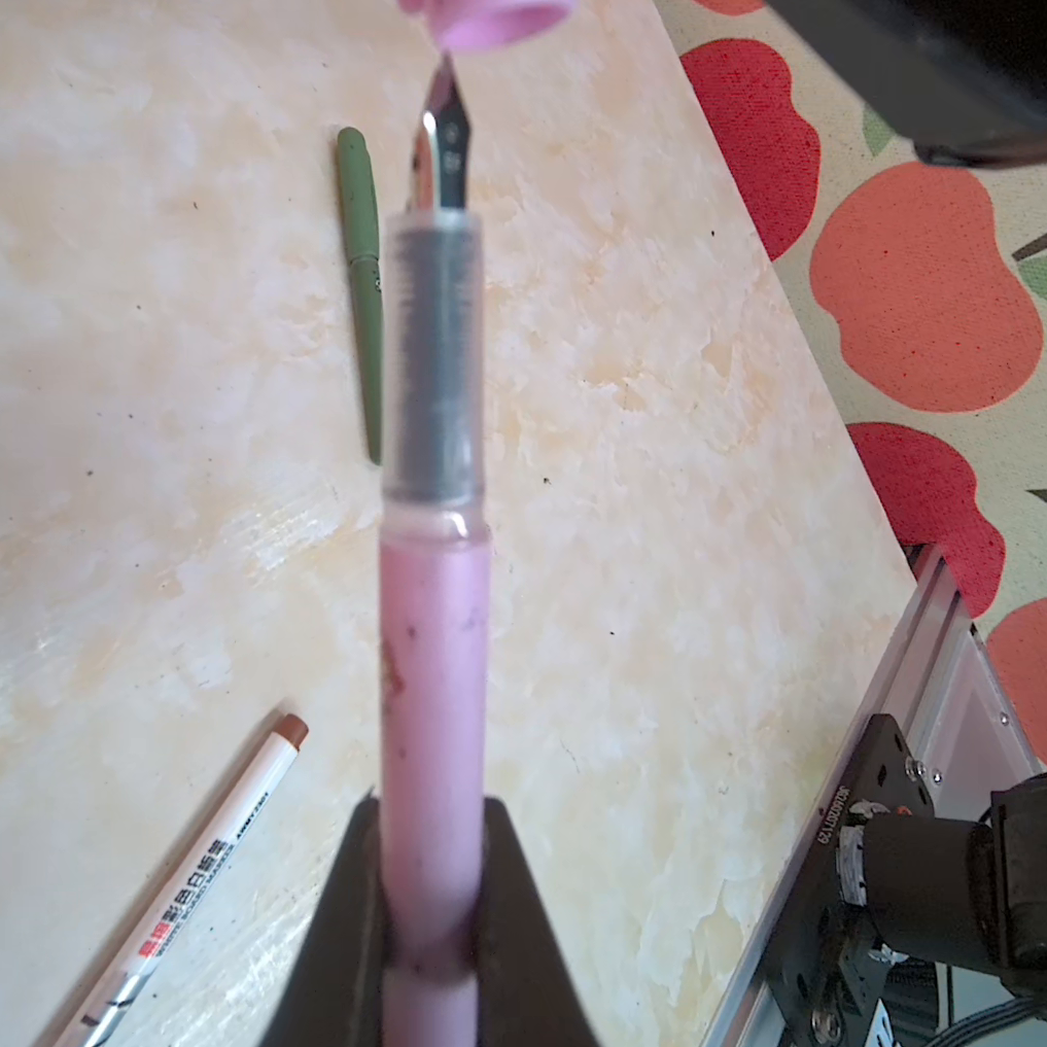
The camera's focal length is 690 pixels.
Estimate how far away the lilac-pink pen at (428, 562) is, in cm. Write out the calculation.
Actual size ~ 1.1 cm
Edge pixels: (380, 562), (489, 562)
Apparent size = 489 - 380 = 109 px
Distance from the camera = focal length * actual size / apparent size = 690 * 1.1 / 109 = 7.0 cm
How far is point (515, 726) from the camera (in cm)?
28.0
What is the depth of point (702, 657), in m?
0.363
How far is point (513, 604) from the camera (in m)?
0.296
